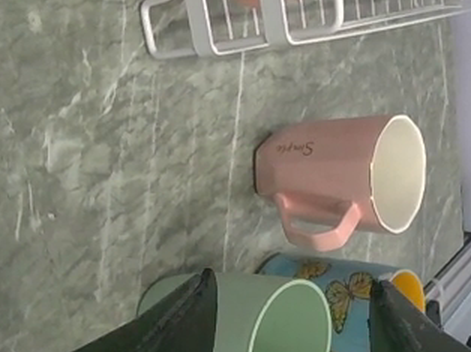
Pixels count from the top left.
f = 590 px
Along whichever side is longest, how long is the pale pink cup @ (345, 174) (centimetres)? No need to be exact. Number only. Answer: 12
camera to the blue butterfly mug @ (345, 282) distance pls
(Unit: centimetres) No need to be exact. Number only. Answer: 41
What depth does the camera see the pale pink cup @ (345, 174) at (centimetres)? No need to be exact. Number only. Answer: 39
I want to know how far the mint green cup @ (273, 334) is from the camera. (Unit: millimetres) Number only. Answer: 365
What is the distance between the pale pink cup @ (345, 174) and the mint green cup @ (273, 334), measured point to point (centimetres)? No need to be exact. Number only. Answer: 11
